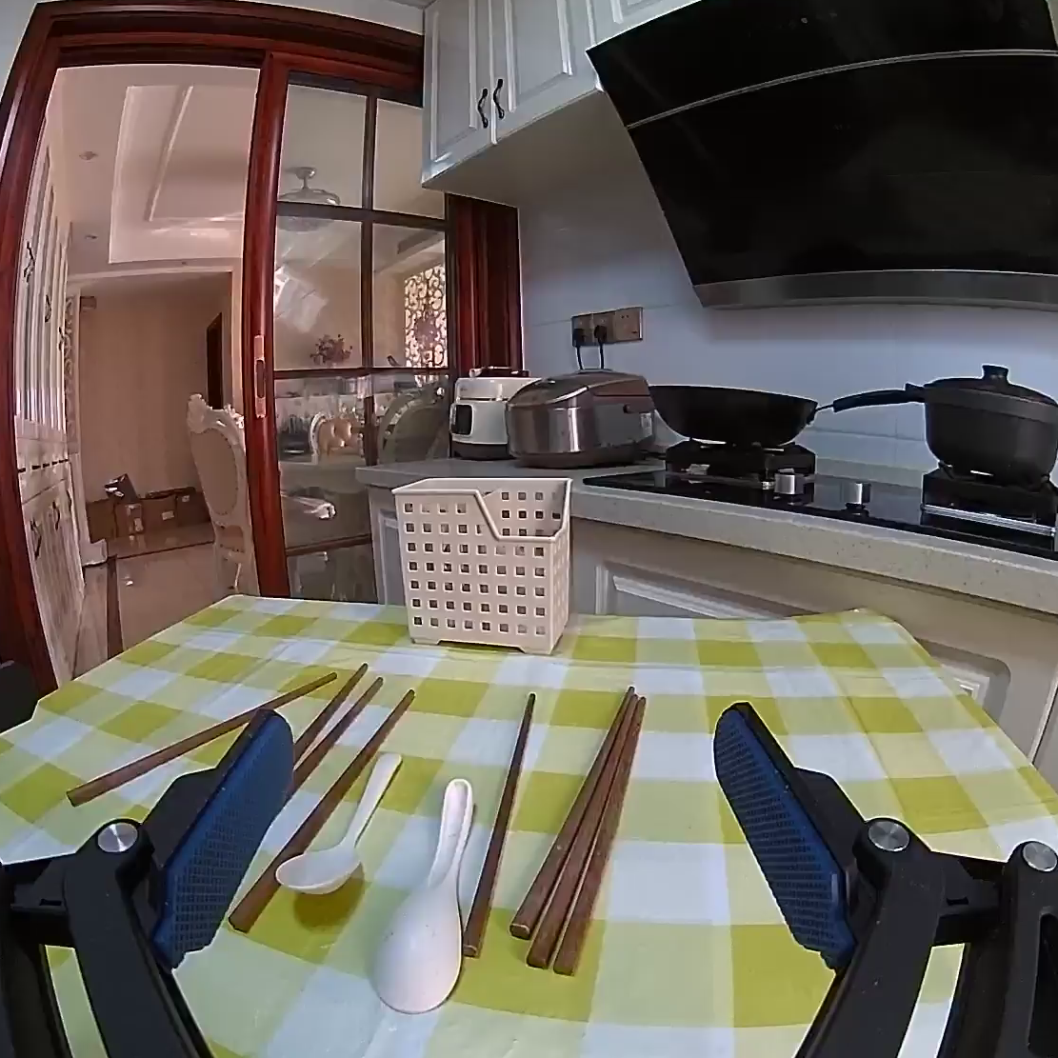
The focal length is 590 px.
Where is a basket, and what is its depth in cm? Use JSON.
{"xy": [483, 547], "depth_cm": 51.3}
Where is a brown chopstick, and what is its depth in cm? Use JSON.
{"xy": [149, 762], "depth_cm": 34.1}
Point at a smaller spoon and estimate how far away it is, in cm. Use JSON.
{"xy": [324, 869], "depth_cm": 23.9}
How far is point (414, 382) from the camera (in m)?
1.776
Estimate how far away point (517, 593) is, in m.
0.514
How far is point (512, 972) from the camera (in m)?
0.199
